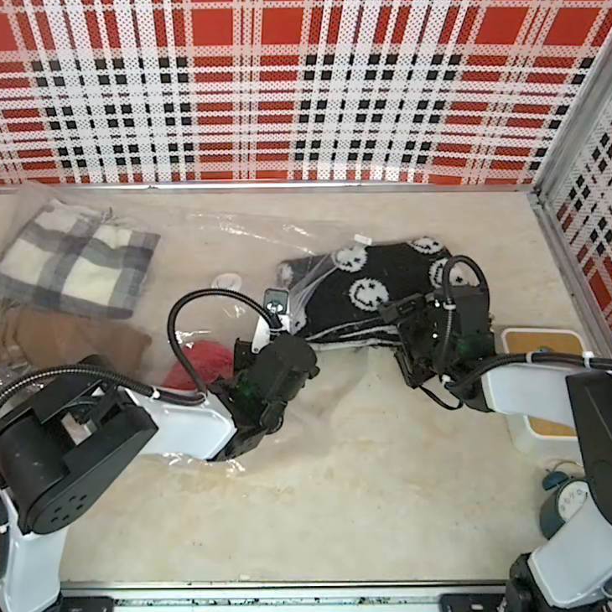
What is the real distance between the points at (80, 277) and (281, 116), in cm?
48.1
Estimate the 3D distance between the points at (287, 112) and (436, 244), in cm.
36.9
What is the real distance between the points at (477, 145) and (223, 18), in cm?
57.1
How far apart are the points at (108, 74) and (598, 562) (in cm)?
96.5
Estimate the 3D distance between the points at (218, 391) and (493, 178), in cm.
83.2
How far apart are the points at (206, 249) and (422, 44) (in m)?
0.519
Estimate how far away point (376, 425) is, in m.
0.926
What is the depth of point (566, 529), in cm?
59.7
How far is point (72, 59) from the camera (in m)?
1.056
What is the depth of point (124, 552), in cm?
81.4
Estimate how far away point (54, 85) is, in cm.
109.4
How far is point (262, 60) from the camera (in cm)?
107.3
